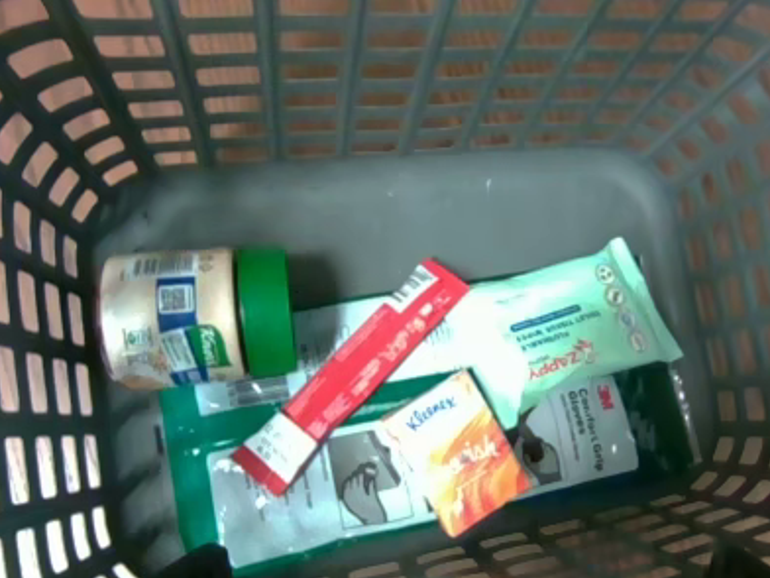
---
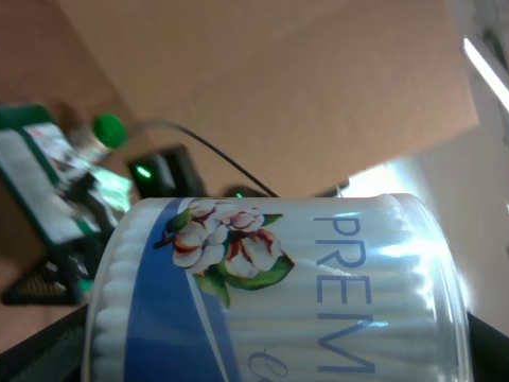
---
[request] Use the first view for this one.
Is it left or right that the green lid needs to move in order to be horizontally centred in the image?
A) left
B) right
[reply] B
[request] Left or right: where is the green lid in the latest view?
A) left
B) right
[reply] A
